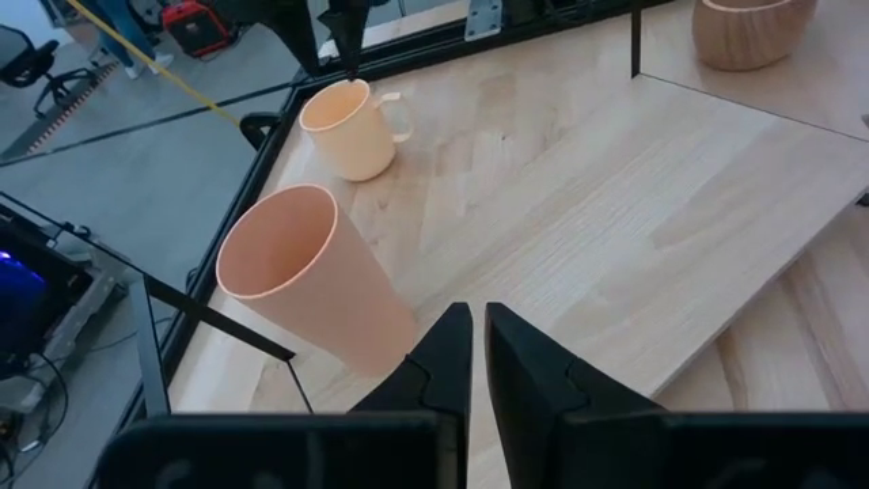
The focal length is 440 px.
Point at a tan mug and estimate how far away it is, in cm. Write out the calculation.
Position in the image: (336, 103)
Opposite edges: (335, 84), (387, 168)
Span in the image = sqrt((387 - 335)^2 + (168 - 84)^2) = 99 px
Actual span: about 10.9 cm
Distance = focal length * actual span / span in the image = 440 * 10.9 / 99 = 48.4 cm
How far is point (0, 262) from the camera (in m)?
1.772
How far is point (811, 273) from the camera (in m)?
0.292
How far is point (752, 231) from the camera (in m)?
0.280
